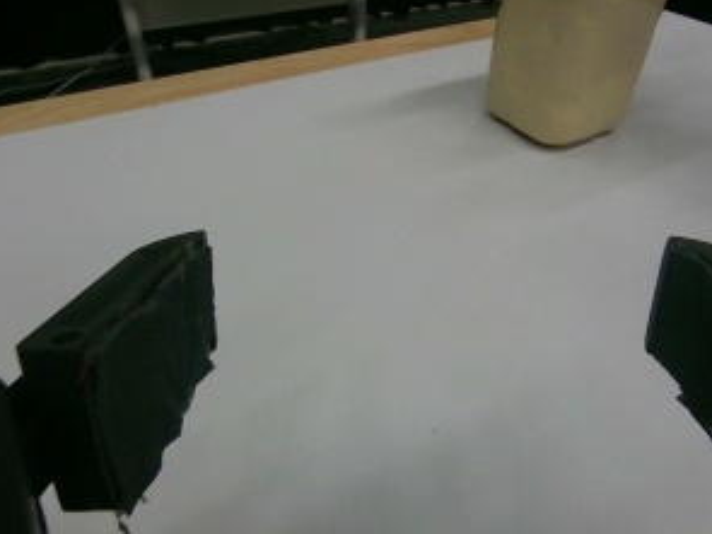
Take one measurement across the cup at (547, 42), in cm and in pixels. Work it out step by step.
Physical size: about 10.0 cm
Edges: (493, 32), (642, 61)
Size in the image = sqrt((642 - 493)^2 + (61 - 32)^2) = 152 px
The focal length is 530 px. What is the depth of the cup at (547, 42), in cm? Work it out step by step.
Distance from the camera = focal length * physical size / size in the image = 530 * 10.0 / 152 = 34.9 cm
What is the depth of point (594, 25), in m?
0.307
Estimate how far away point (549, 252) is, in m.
0.284
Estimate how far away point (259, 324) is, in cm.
23.8
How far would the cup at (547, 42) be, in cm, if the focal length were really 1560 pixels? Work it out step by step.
Distance from the camera = focal length * physical size / size in the image = 1560 * 10.0 / 152 = 102.6 cm
